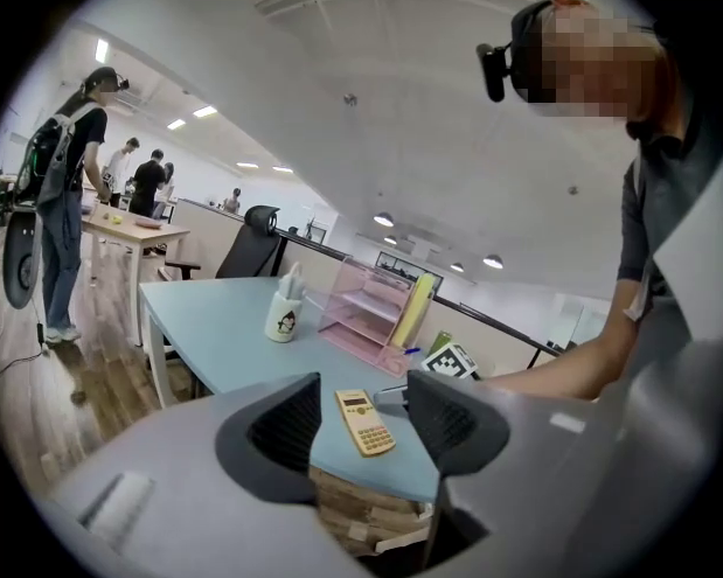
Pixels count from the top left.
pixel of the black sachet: Not in this picture.
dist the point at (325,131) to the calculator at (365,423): 378.1 centimeters.
